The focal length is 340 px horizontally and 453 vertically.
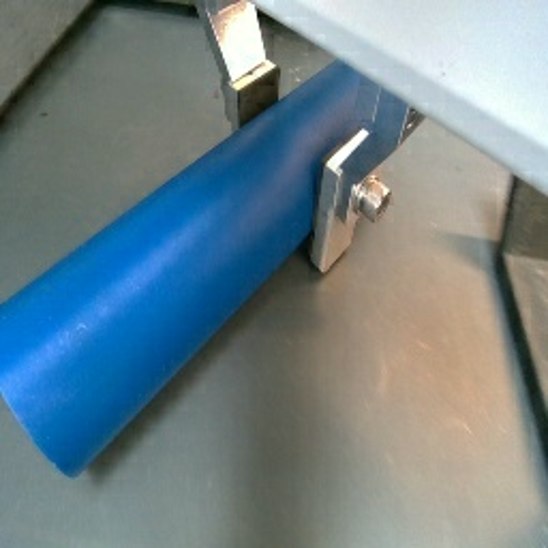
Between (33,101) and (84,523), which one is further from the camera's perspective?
(33,101)

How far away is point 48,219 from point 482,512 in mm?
185

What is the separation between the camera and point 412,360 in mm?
123

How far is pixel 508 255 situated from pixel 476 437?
0.064 metres

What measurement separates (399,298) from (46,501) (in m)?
0.132

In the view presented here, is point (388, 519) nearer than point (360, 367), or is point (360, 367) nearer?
point (388, 519)

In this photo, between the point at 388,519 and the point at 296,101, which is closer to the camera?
the point at 388,519

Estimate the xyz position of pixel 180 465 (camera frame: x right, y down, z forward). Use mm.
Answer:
(-27, 44, 103)

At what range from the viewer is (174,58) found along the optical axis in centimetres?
21.8

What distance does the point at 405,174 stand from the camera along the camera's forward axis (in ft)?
0.568

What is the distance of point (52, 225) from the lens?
146 millimetres

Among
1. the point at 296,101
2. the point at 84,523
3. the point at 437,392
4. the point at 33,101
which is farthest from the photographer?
the point at 33,101

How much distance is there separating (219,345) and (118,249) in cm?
4.3

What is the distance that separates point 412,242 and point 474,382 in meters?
0.051

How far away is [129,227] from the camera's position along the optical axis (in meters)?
0.109

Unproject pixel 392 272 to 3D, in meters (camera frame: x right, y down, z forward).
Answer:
(0.053, -0.001, 0.142)

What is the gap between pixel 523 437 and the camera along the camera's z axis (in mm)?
112

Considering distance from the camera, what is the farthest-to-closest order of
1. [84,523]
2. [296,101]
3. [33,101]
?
1. [33,101]
2. [296,101]
3. [84,523]

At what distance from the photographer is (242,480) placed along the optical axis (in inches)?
4.03

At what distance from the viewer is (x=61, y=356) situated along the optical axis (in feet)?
0.297

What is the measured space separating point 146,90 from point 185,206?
0.383ft

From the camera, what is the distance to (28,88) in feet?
0.637

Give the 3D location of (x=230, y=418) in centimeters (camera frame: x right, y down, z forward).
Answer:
(-1.2, 3.5, 11.1)
